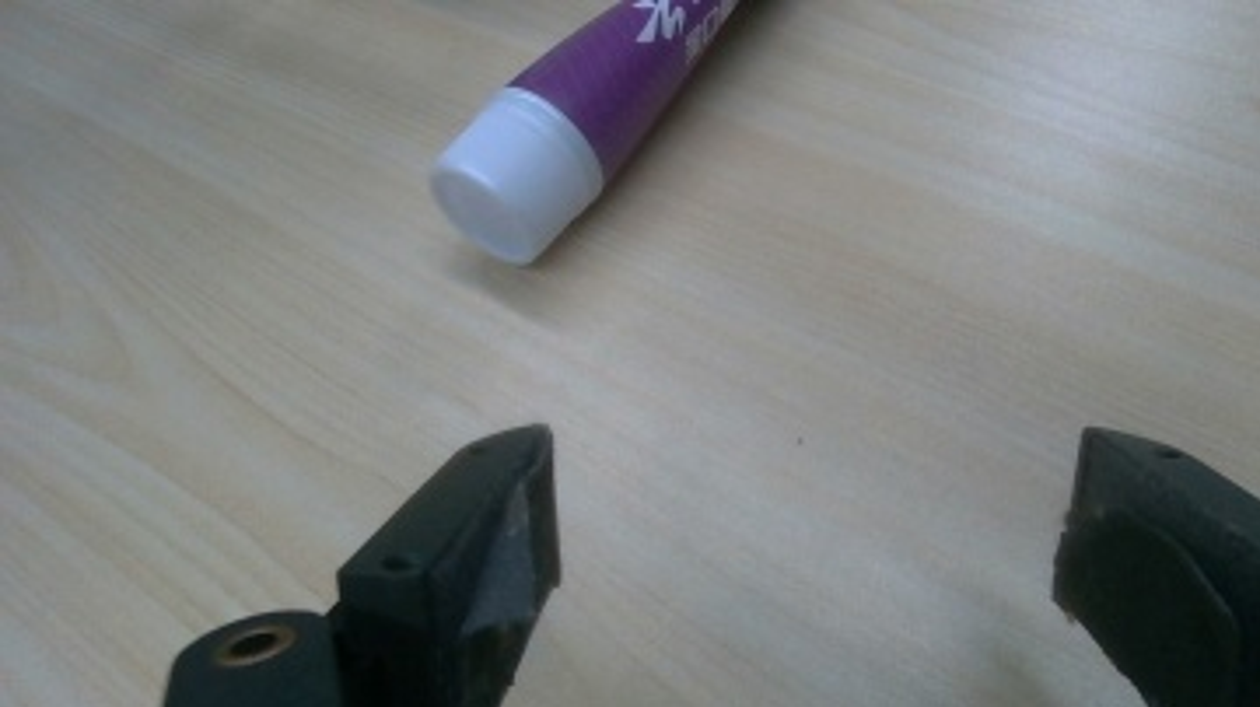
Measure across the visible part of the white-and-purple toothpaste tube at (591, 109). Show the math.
Actual size ≈ 2.5 cm
Edge pixels: (541, 65), (635, 148)
Size in pixels = √((635 − 541)² + (148 − 65)²) = 125 px
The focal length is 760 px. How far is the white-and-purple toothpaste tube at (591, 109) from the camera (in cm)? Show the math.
Distance = focal length × actual size / size in pixels = 760 × 2.5 / 125 = 15.2 cm
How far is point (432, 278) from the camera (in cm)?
17.2
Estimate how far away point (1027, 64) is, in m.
0.193
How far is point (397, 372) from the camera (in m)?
0.159
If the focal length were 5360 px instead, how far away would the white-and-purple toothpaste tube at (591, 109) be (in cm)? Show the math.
Distance = focal length × actual size / size in pixels = 5360 × 2.5 / 125 = 107.2 cm
